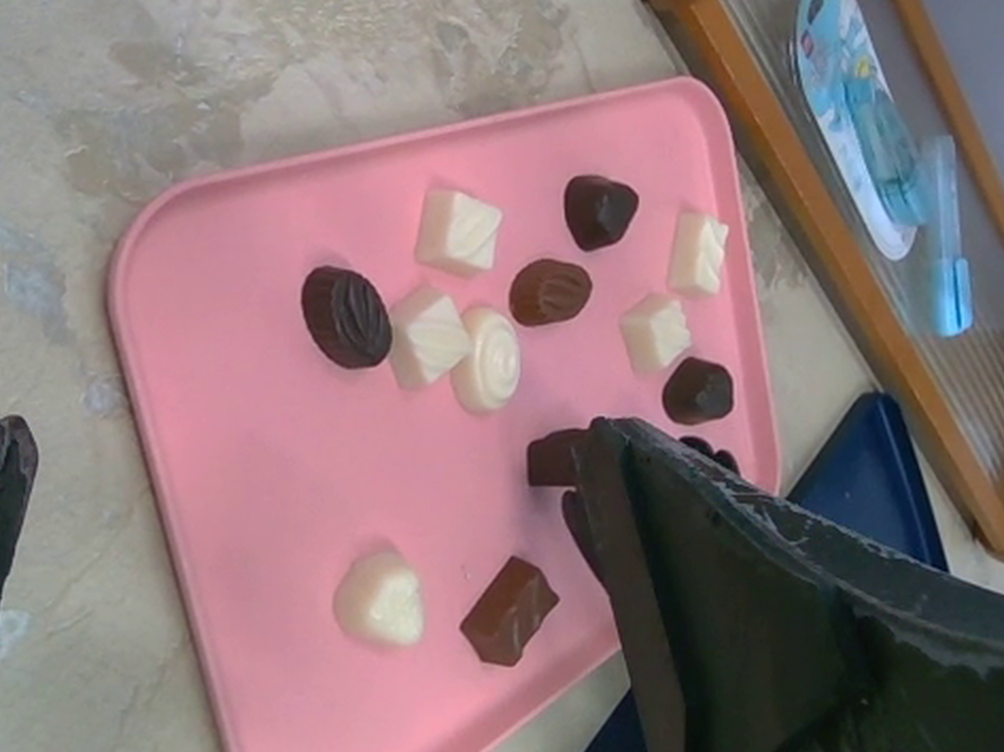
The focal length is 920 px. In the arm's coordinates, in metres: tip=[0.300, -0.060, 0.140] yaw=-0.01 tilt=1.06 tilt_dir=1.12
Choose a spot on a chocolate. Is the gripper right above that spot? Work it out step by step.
Chocolate: at (338, 298)
Where the gripper would land: (57, 403)
Error right in the picture ≈ 0.083 m
Error up in the picture ≈ 0.032 m
Picture right, in the arm's axes = (cos(yaw), sin(yaw)) = (cos(-0.01), sin(-0.01)) = (1.000, -0.010)
Picture up, in the arm's axes = (-sin(yaw), cos(yaw)) = (0.010, 1.000)
Move = error right × picture right + error up × picture up = 0.083 × (1.000, -0.010) + 0.032 × (0.010, 1.000) = (0.083, 0.031) m
Target = tip + move = (0.300, -0.060) + (0.083, 0.031) = (0.383, -0.029) m
Distance to move = √(0.083² + 0.031²) = 0.089 m
Lined up (within 0.02 m)? 0.089 ≥ 0.02, so no
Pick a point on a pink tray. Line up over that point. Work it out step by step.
Pink tray: at (313, 466)
Where the gripper would land: (57, 403)
Error right in the picture ≈ 0.083 m
Error up in the picture ≈ -0.022 m
Picture right, in the arm's axes = (cos(yaw), sin(yaw)) = (cos(-0.01), sin(-0.01)) = (1.000, -0.010)
Picture up, in the arm's axes = (-sin(yaw), cos(yaw)) = (0.010, 1.000)
Move = error right × picture right + error up × picture up = 0.083 × (1.000, -0.010) + (-0.022) × (0.010, 1.000) = (0.083, -0.023) m
Target = tip + move = (0.300, -0.060) + (0.083, -0.023) = (0.383, -0.083) m
Distance to move = √(0.083² + (-0.023)²) = 0.086 m
Lined up already (within 0.02 m)? 0.086 ≥ 0.02, so no
